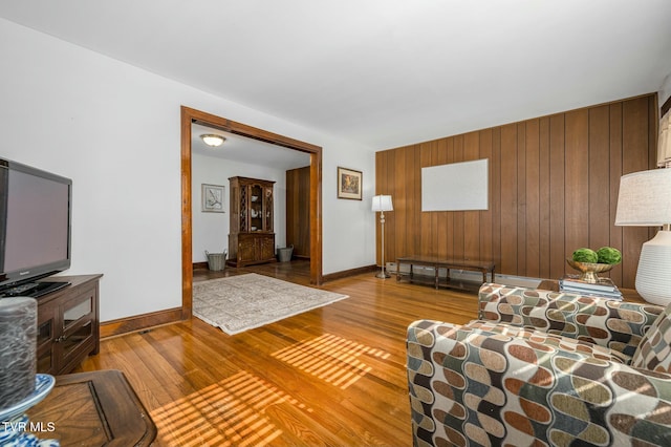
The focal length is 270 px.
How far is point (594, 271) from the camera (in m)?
1.861
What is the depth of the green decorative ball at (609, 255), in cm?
183.2
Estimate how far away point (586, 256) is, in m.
1.869
